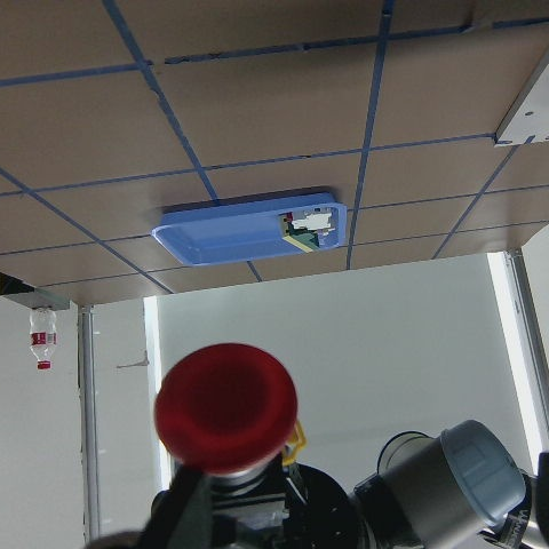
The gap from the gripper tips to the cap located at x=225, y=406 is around 4.7 cm.
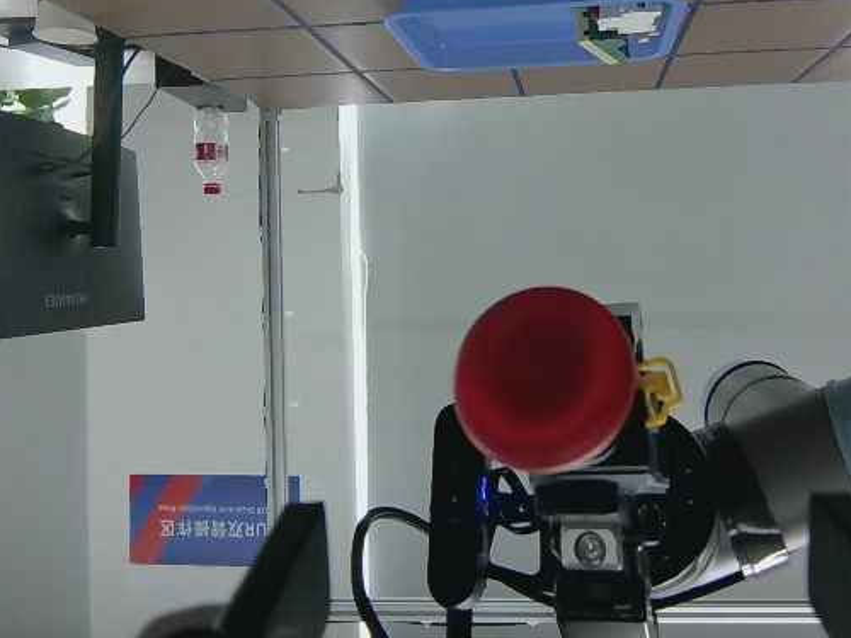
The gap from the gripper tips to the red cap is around 5.5 cm.
